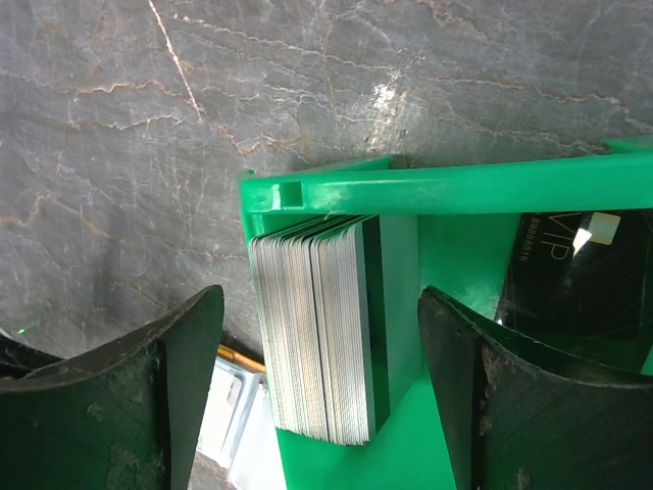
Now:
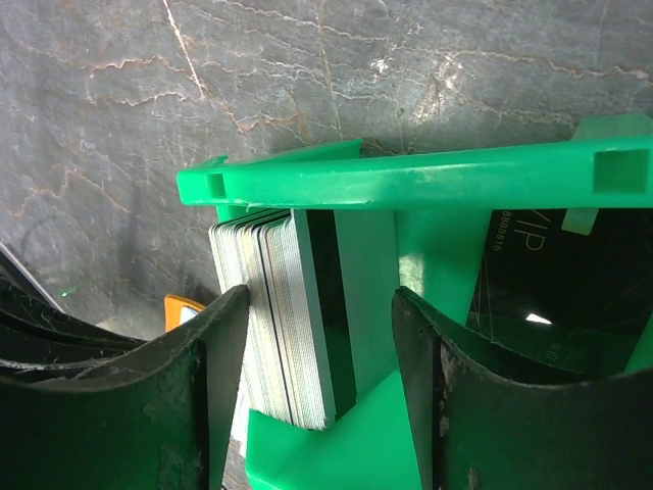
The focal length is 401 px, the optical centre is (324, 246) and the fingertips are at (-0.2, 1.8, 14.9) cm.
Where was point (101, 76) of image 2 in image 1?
[87, 100]
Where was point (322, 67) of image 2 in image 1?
[327, 93]
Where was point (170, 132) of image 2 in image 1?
[163, 154]
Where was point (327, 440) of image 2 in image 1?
[365, 455]
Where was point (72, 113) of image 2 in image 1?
[50, 137]
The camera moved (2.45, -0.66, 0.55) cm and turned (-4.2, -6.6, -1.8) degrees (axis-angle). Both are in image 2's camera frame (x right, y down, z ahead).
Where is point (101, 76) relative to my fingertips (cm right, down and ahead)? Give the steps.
In image 1: (87, 100)
Lens distortion: small
With the camera's turn undone = (87, 100) rotated by (4.2, 6.6, 1.8) degrees = (145, 69)
Shift in x = 145 - 101 = 44 px
Pixels from centre = 145 - 324 = -179 px
Depth = (focal length × move right - pixels from centre × move ahead) / shift = (401 × 2.45 - (-179) × 0.55) / 44 = (982.45 - (-98.45)) / 44 = 1080.9 / 44 = 24.6 cm
Right of the camera ≈ -13.9 cm
Down from the camera ≈ -10.5 cm
From the fingertips = (right, down, depth) - fingertips = (-13.9, -10.5, 24.6) - (-0.2, 1.8, 14.9) = (-13.7, -12.3, 9.7) cm
If I closed now, would that point be between the fingertips? no
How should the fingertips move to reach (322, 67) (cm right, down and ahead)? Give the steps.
In image 1: (327, 93)
Lens distortion: small
With the camera's turn undone = (327, 93) rotated by (4.2, 6.6, 1.8) degrees = (380, 58)
Shift in x = 380 - 322 = 58 px
Pixels from centre = 380 - 324 = 56 px
Depth = (focal length × move right - pixels from centre × move ahead) / shift = (401 × 2.45 - 56 × 0.55) / 58 = (982.45 - 30.8) / 58 = 951.65 / 58 = 16.4 cm
Right of the camera = (x - centre x) × depth / focal length = (322 - 324) × 16.4 / 401 = -0.1 cm
Down from the camera = (y - centre y) × depth / focal length = (67 - 246) × 16.4 / 401 = -7.3 cm
From the fingertips = (right, down, depth) - fingertips = (-0.1, -7.3, 16.4) - (-0.2, 1.8, 14.9) = (0.1, -9.1, 1.5) cm
If I closed now, would that point be between the fingertips? no
